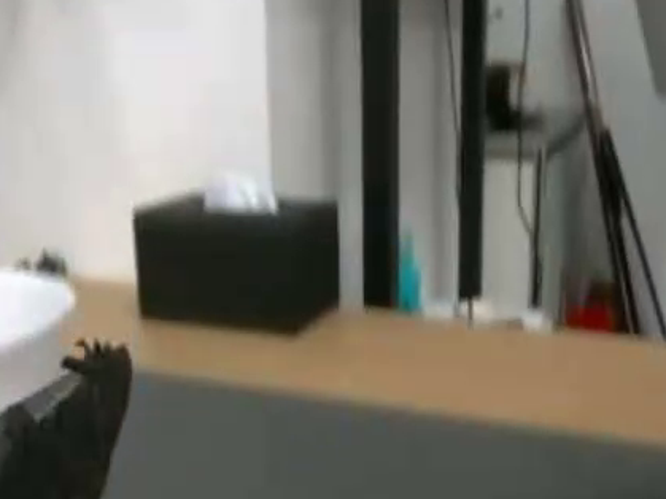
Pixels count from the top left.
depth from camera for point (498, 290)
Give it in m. About 1.968 meters.
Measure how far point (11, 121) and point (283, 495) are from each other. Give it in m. About 0.760 meters.
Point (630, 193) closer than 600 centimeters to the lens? Yep.
